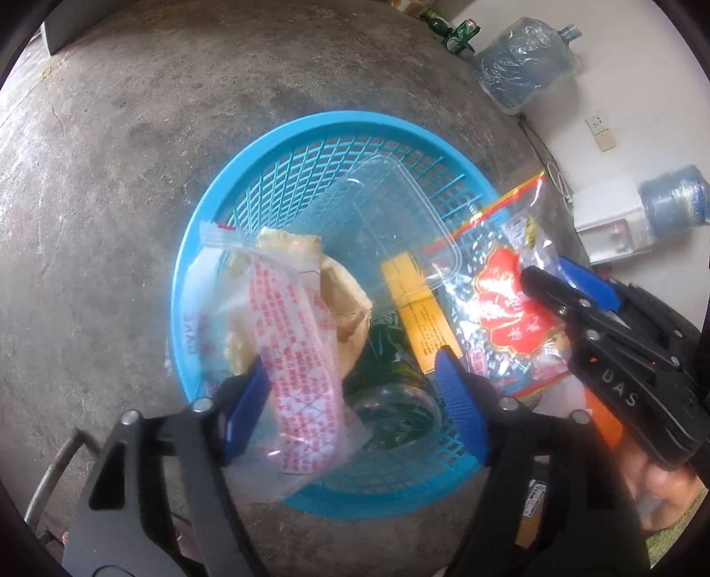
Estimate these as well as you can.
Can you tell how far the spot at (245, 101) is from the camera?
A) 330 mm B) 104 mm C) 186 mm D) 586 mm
A

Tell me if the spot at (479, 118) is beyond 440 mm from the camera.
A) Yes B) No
A

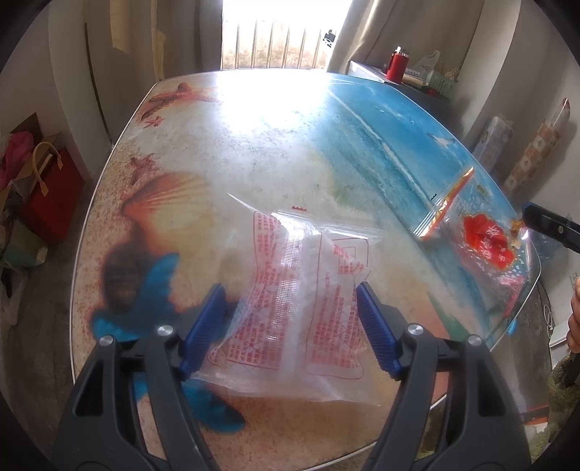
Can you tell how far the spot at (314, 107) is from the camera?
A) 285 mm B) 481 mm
A

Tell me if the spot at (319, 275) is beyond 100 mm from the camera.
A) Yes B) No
A

